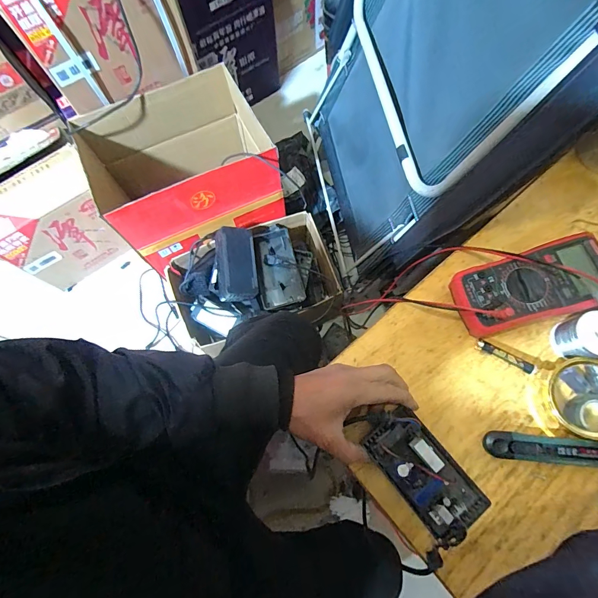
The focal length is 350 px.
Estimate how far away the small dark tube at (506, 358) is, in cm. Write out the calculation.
Endpoints: (476, 342), (535, 370)
Real size ≈ 8.1 cm
Size in pixels = √((535 − 476)² + (370 − 342)²) = 65 px
Distance from the camera = focal length × real size / size in pixels = 350 × 8.1 / 65 = 43.6 cm
